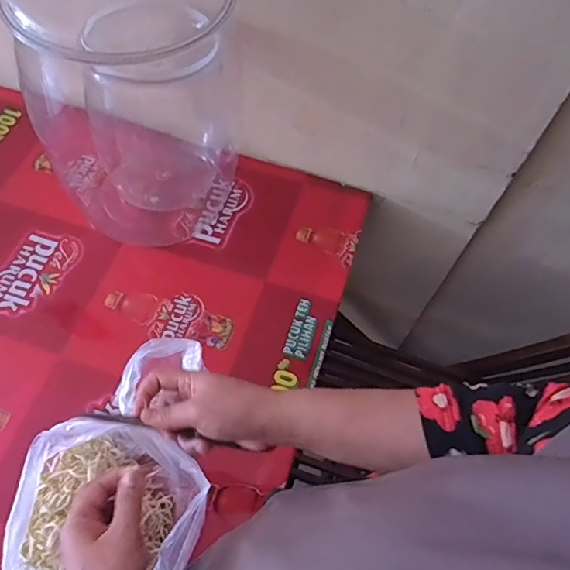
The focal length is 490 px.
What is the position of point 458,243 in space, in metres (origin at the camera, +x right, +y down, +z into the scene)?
(0.307, -0.069, 0.927)

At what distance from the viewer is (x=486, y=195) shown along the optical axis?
808mm

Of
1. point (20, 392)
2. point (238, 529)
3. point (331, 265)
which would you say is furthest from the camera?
point (331, 265)

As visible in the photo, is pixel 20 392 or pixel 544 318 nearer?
pixel 20 392

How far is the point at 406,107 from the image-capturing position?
0.747 m

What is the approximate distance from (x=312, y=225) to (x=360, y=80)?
8.71 inches

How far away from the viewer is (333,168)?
883 millimetres

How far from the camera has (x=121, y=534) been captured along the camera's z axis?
33.7 cm

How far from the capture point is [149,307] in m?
0.723

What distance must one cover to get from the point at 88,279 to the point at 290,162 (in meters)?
0.402

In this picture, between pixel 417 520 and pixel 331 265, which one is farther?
pixel 331 265

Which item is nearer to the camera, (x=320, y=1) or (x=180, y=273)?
(x=320, y=1)

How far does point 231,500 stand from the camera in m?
0.592

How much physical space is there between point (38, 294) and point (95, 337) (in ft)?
0.384

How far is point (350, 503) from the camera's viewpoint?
1.047 ft

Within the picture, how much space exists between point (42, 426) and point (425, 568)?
0.558 metres

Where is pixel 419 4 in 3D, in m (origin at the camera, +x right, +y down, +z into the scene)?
(0.158, -0.336, 0.647)

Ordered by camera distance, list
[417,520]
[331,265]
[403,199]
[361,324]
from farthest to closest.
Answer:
[361,324], [403,199], [331,265], [417,520]

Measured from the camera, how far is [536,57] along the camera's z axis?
0.662m

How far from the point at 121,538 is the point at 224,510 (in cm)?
27.1

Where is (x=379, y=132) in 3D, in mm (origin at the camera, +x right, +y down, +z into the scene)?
(142, -230, 800)

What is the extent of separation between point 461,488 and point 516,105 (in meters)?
0.599

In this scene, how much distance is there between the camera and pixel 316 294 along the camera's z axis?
2.496 feet
